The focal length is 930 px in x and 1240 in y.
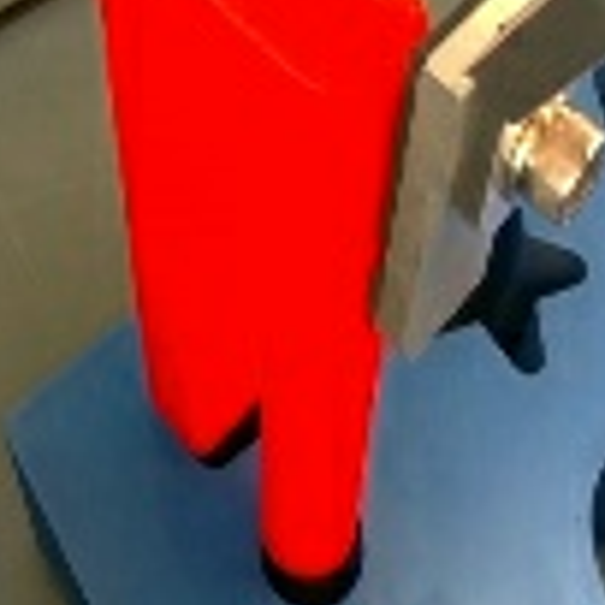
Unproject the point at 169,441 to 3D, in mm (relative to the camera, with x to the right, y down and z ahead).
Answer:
(-30, 23, 206)

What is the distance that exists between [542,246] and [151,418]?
0.342ft

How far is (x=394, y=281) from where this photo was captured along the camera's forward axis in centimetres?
12.9

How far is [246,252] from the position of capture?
0.139 meters

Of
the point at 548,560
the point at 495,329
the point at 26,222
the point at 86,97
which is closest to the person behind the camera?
the point at 548,560

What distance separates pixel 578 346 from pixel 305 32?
0.134 m

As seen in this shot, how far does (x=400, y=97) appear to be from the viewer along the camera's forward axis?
0.113 meters

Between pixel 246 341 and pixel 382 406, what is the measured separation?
0.219ft

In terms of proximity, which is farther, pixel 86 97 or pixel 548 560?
pixel 86 97

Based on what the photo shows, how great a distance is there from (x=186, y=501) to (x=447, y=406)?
0.062m

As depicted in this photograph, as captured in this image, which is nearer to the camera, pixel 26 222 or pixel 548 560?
pixel 548 560

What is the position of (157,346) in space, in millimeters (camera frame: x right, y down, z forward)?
(-30, 7, 189)

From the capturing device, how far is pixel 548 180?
112 millimetres

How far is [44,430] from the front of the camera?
0.205 metres

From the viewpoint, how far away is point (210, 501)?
20.1 cm

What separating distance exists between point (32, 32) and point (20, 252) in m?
0.072

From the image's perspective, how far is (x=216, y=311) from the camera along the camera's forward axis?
158mm

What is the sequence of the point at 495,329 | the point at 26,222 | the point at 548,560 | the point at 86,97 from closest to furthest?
1. the point at 548,560
2. the point at 495,329
3. the point at 26,222
4. the point at 86,97

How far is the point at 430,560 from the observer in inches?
7.88

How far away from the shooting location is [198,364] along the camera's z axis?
0.177 metres

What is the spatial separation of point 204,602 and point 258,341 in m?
0.061

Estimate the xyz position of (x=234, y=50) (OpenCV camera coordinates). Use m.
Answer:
(-0.009, -0.024, 0.118)
